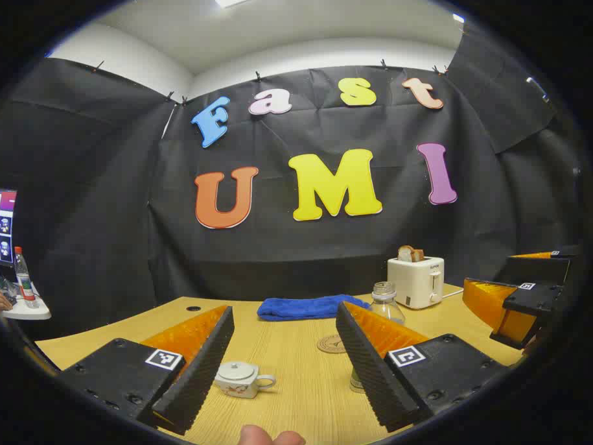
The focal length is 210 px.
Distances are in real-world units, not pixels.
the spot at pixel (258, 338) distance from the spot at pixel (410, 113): 112.6 centimeters
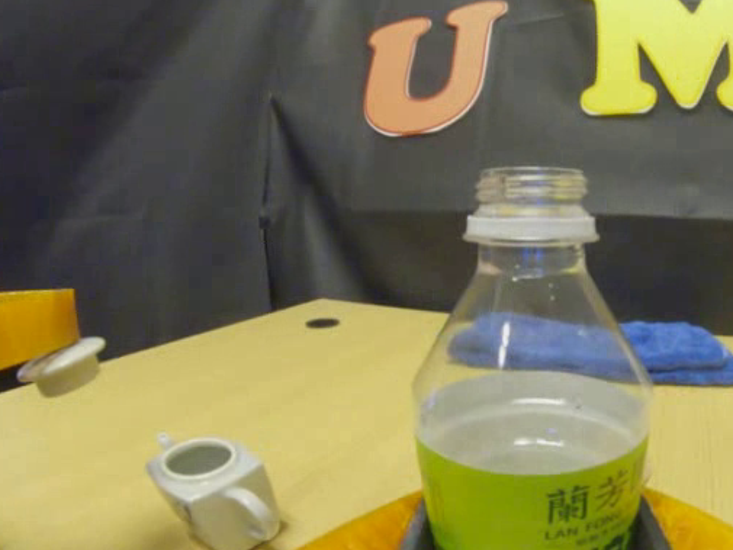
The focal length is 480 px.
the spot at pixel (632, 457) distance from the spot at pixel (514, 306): 4.9 centimeters
